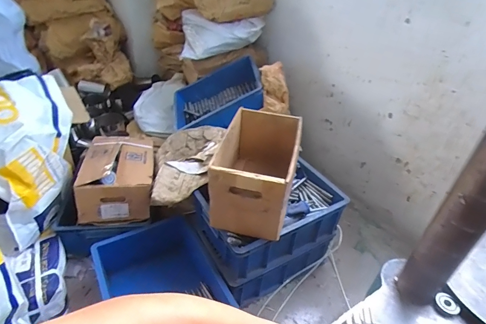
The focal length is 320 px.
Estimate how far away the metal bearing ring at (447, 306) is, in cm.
54.3
